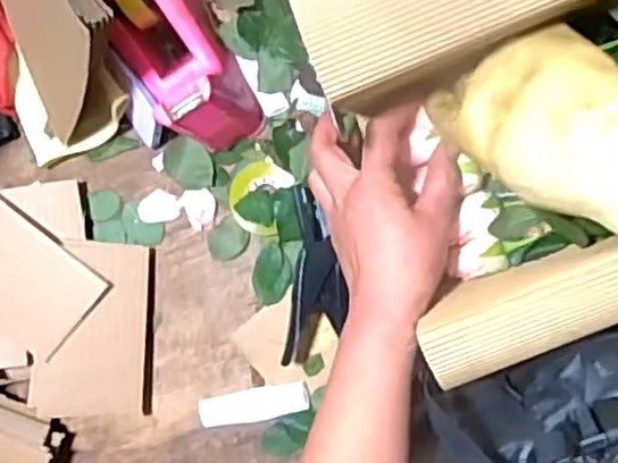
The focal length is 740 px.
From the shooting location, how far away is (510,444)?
16.59 inches

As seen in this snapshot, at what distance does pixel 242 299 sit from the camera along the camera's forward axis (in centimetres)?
63.6

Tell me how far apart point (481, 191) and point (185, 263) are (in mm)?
270

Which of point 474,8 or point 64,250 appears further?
point 64,250

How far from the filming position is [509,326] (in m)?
0.425

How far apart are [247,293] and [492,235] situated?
22.9 cm

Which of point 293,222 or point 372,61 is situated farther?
point 293,222

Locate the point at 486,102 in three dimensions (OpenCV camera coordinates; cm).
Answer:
(10.5, -7.6, 42.6)

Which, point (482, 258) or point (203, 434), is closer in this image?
point (482, 258)

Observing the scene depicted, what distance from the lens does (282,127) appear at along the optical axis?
601mm

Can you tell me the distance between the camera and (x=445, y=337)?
1.397 feet

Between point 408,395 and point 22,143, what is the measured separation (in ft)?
1.418

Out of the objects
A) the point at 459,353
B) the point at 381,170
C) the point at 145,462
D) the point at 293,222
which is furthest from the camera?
the point at 145,462

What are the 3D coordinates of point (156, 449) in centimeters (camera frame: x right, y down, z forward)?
(-13.3, 19.1, 66.5)

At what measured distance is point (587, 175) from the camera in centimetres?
38.5

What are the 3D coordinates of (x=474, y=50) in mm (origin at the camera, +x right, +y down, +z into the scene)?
(98, -107, 429)

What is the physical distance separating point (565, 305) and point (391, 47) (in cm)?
18.0

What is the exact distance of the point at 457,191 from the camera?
0.491m

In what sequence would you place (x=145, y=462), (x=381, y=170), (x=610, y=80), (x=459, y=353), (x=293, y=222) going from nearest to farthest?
(x=610, y=80)
(x=459, y=353)
(x=381, y=170)
(x=293, y=222)
(x=145, y=462)

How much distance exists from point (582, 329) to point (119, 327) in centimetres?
37.8

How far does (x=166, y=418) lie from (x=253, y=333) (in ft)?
0.358

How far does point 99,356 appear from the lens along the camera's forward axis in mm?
636

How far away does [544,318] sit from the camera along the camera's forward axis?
42.4 cm
